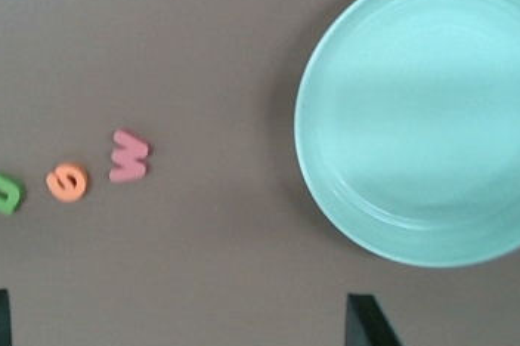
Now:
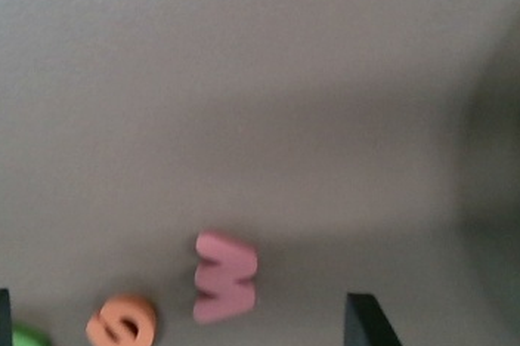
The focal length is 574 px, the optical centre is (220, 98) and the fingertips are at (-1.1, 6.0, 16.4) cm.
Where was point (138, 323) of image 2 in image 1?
[76, 178]
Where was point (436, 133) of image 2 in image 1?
[256, 95]
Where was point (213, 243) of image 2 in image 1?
[123, 136]
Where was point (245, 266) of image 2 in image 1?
[141, 151]
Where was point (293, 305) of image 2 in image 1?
[168, 176]
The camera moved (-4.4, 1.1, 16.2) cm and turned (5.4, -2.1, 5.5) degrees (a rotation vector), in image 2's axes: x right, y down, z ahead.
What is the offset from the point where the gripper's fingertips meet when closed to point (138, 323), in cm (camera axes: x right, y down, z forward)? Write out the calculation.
Same point in image 1: (76, 178)
Lens distortion: small
With the camera's turn undone = (76, 178) rotated by (-5.4, 2.1, -5.5) degrees = (107, 246)
Parallax in y = 246 - 323 = -77 px
Pixels from centre = 246 - 98 = 148 px
Depth = (focal length * move down - pixels from centre * move ahead) / parallax = (574 * 1.1 - 148 * 16.2) / (-77) = (631.4 - 2397.6) / (-77) = -1766.2 / (-77) = 22.9 cm
Right of the camera = (x - centre x) * depth / focal length = (138 - 220) * 22.9 / 574 = -3.3 cm
Down from the camera = (y - centre y) * depth / focal length = (323 - 98) * 22.9 / 574 = 9.0 cm
From the fingertips = (right, down, depth) - fingertips = (-3.3, 9.0, 22.9) - (-1.1, 6.0, 16.4) = (-2.2, 3.0, 6.5) cm
Between the fingers? no
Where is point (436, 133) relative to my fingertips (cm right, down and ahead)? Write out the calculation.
Same point in image 1: (256, 95)
Lens distortion: small
With the camera's turn undone = (256, 95) rotated by (-5.4, 2.1, -5.5) degrees = (279, 145)
Parallax in x = 279 - 436 = -157 px
Pixels from centre = 279 - 220 = 59 px
Depth = (focal length * move right - pixels from centre * move ahead) / parallax = (574 * (-4.4) - 59 * 16.2) / (-157) = (-2525.6 - 955.8) / (-157) = -3481.4 / (-157) = 22.2 cm
Right of the camera = (x - centre x) * depth / focal length = (436 - 220) * 22.2 / 574 = 8.4 cm
Down from the camera = (y - centre y) * depth / focal length = (133 - 98) * 22.2 / 574 = 1.4 cm
From the fingertips = (right, down, depth) - fingertips = (8.4, 1.4, 22.2) - (-1.1, 6.0, 16.4) = (9.5, -4.6, 5.8) cm
Between the fingers? no
